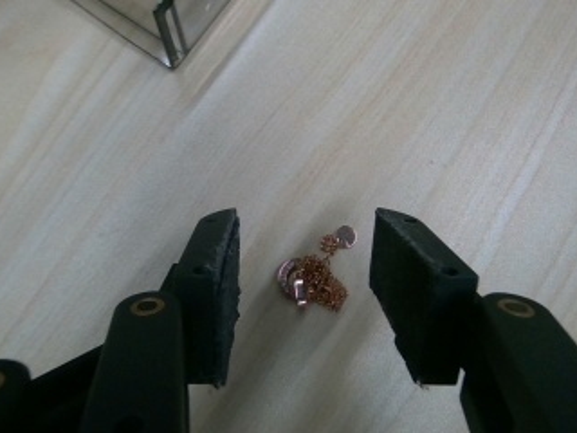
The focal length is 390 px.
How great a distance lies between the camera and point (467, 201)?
0.431ft

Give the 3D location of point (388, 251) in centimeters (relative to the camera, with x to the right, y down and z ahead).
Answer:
(2.3, 0.8, 9.2)

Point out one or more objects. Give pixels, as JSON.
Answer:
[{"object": "small rose-gold chain", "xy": [318, 278]}]

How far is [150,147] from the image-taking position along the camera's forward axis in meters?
0.127

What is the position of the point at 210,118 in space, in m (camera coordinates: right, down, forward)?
(-0.026, -0.033, 0.130)

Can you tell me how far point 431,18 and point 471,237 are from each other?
3.09 inches

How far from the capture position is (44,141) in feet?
0.409

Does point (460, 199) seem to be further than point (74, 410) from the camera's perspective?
Yes

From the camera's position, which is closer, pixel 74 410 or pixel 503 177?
pixel 74 410

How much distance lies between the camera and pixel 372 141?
132 mm

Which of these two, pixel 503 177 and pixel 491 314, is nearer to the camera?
pixel 491 314

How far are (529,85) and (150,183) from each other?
13.4 centimetres

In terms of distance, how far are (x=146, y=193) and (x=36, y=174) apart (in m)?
0.037

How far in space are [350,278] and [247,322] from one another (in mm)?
35

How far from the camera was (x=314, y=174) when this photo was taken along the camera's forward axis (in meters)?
0.129

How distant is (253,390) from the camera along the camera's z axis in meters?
0.118

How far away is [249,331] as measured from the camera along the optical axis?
120mm

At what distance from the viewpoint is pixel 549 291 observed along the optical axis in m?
0.129
